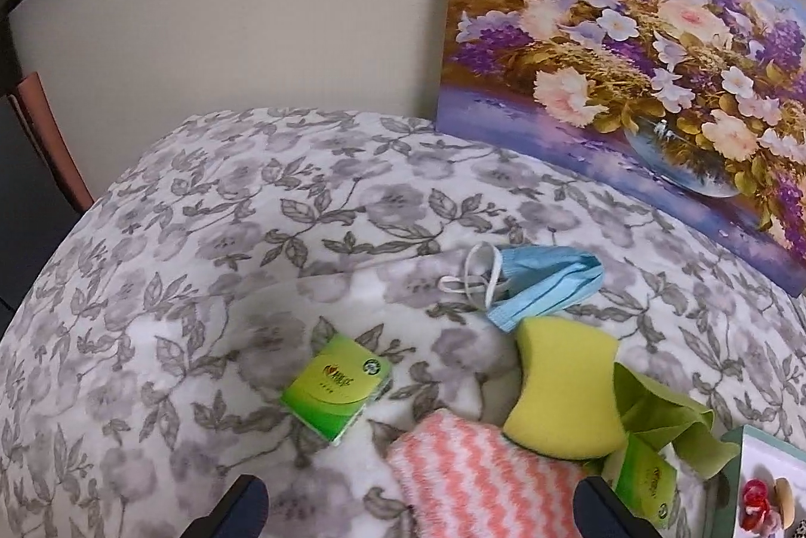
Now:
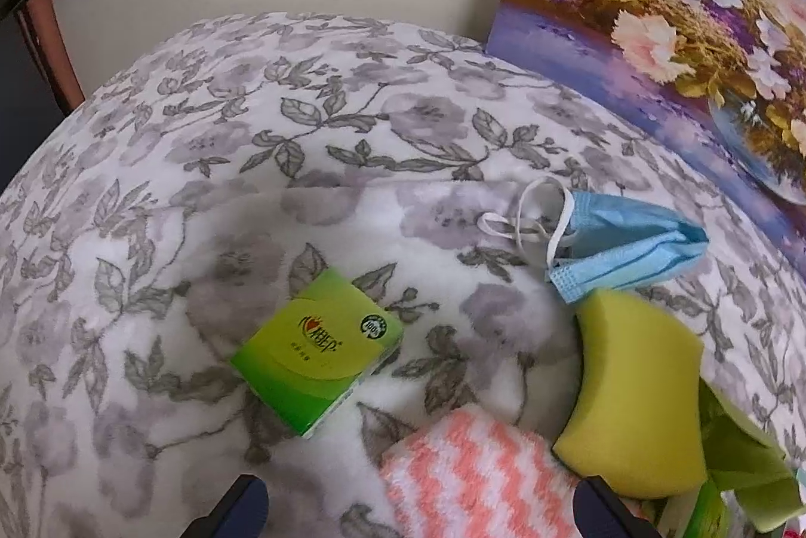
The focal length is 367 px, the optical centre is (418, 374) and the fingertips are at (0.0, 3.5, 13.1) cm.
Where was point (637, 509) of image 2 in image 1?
[578, 469]
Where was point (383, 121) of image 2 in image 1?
[361, 213]
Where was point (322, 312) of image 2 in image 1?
[337, 361]
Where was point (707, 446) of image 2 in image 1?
[640, 420]
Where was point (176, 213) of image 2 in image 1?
[218, 300]
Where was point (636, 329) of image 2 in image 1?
[554, 343]
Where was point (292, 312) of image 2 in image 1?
[317, 364]
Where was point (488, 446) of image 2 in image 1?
[454, 433]
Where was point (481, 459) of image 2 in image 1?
[450, 441]
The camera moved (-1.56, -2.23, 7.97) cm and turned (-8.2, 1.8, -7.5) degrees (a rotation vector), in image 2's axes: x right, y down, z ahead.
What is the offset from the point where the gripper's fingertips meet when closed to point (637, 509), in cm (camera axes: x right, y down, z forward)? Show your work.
In image 1: (578, 469)
Lens distortion: too large to triangulate
Estimated depth ≈ 14.5 cm
Right of the camera ≈ 10.5 cm
Down from the camera ≈ 6.5 cm
Offset = (right, down, depth) - fingertips = (10.5, 6.5, 14.5) - (0.0, 3.5, 13.1) = (10.5, 3.0, 1.4) cm
Is that point where the fingertips would close? no
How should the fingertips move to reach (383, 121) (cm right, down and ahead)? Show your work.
In image 1: (361, 213)
Lens distortion: too large to triangulate
Estimated depth ≈ 21.9 cm
Right of the camera ≈ -2.5 cm
Down from the camera ≈ -18.2 cm
Offset = (right, down, depth) - fingertips = (-2.5, -18.2, 21.9) - (0.0, 3.5, 13.1) = (-2.5, -21.7, 8.8) cm
Is that point where the fingertips would close? no
